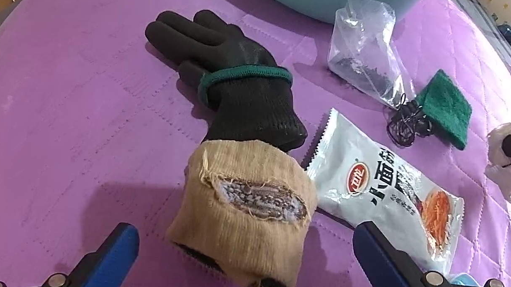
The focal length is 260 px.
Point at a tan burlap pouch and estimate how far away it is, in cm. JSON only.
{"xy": [247, 209], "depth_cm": 10.9}
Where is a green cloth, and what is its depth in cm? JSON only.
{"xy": [442, 101], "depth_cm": 19.4}
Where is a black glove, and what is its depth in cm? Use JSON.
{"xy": [233, 73], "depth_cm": 13.5}
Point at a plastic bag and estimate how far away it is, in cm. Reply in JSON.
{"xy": [363, 56], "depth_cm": 15.2}
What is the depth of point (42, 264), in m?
0.11
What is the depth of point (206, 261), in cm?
12.6
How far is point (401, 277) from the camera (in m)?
0.07
